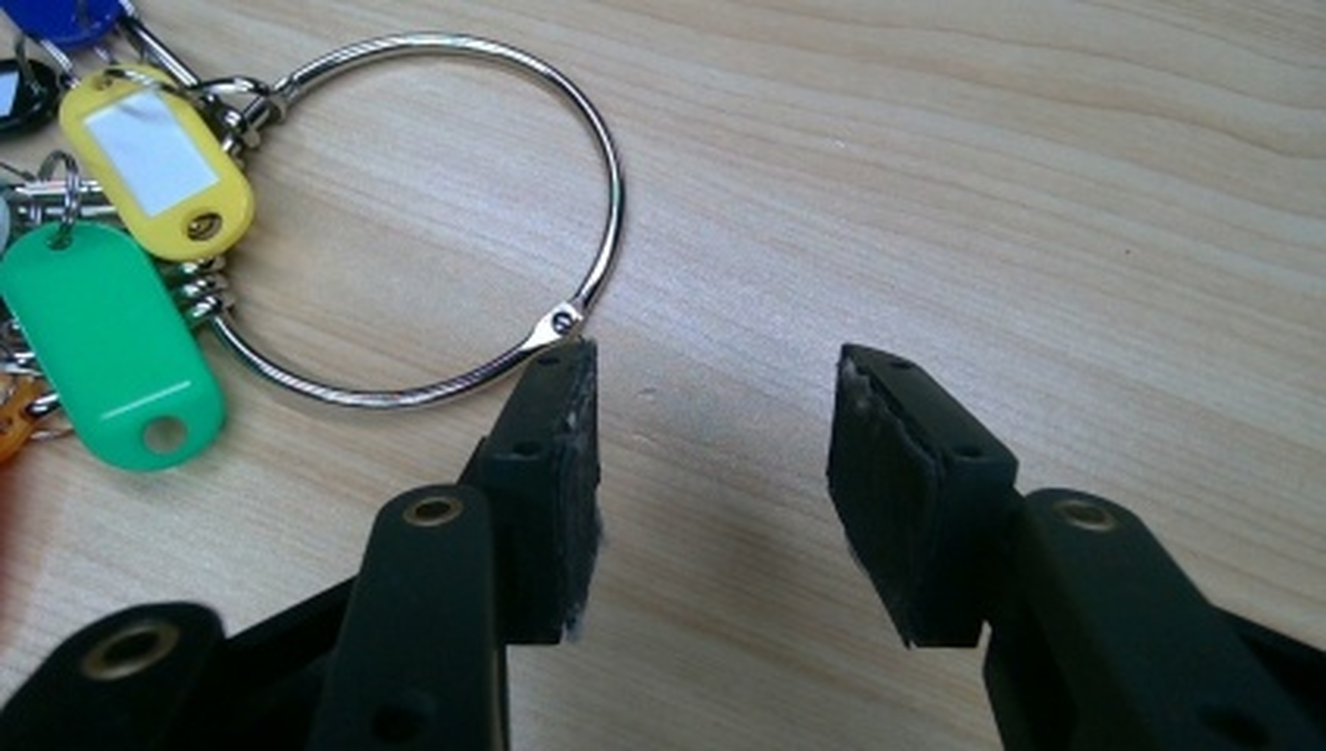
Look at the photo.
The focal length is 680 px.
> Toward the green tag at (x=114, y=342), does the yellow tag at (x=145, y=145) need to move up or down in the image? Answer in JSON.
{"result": "down"}
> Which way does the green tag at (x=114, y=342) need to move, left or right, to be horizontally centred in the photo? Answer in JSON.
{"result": "right"}
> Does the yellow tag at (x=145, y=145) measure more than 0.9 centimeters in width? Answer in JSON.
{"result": true}
